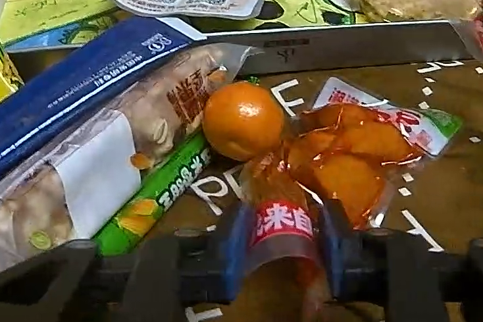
Query: The long blue-and-white nut bar pack is the target. Which way does the tin tray at [346, 41] have to move in the image to reach it, right or left?
Result: Left
Query: Can you tell me if the mandarin is narrow enough for a gripper that opens to 2 centimeters? Answer yes or no.
Result: No
Query: Is the tin tray at [346, 41] positioned on the right or on the left of the mandarin, as seen in the image?
Result: Right
Query: Compared to the orange snack packet, does the mandarin lie to the left or the right in this wrist-camera image?
Result: Left
Query: To head to the tin tray at [346, 41], should the mandarin move down or up in the image?
Result: Up
Query: Which way, up or down in the image, would the tin tray at [346, 41] have to slide to end up at the orange snack packet?
Result: Down
Query: As the frame is displayed, does the tin tray at [346, 41] sit down or up from the long blue-and-white nut bar pack?
Result: Up
